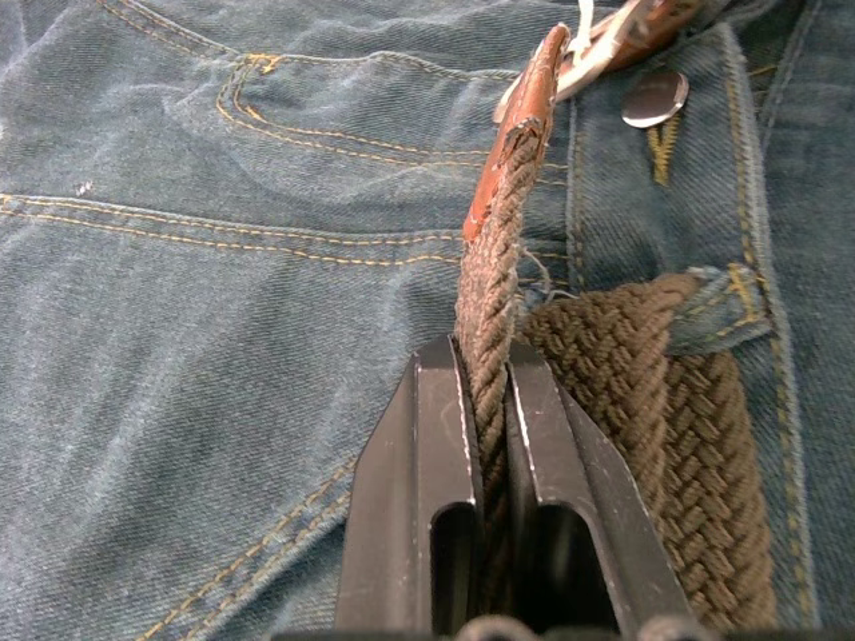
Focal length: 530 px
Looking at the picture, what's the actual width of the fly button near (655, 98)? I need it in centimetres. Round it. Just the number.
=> 2
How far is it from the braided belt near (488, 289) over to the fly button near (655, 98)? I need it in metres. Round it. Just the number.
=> 0.08
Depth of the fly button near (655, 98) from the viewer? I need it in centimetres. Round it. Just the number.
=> 13
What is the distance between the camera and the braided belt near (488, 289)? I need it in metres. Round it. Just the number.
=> 0.08
